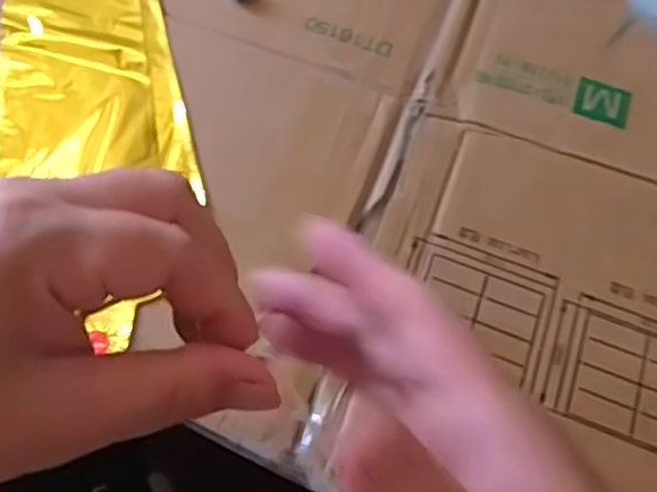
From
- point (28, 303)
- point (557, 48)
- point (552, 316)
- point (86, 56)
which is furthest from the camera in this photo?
point (557, 48)

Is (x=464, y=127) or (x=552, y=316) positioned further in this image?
(x=464, y=127)

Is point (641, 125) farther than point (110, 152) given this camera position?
Yes

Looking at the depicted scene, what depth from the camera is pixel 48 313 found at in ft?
0.523

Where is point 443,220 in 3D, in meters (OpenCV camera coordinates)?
(0.067, -0.017, 0.450)

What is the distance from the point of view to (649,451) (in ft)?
1.340

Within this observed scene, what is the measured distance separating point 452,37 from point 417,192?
133mm

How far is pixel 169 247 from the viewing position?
175 millimetres

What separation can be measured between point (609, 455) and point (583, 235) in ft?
0.409

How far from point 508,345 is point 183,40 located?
0.292m

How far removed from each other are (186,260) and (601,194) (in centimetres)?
35.6

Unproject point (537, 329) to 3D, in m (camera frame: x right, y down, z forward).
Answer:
(0.113, 0.045, 0.427)

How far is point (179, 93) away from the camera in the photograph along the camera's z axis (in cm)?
47.0

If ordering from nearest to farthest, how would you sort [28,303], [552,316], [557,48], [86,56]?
[28,303]
[552,316]
[86,56]
[557,48]

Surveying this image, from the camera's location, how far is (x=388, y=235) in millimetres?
442

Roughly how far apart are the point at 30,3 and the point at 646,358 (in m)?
0.456

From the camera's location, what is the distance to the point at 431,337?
0.192 metres

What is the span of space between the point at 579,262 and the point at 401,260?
10.2 cm

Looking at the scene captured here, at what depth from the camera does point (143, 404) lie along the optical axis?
0.574 feet

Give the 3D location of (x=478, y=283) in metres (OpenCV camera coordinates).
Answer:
(0.084, 0.021, 0.434)

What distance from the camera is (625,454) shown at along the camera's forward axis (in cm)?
40.7

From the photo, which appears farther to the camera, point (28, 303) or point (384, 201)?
point (384, 201)

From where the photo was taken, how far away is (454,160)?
1.538 feet
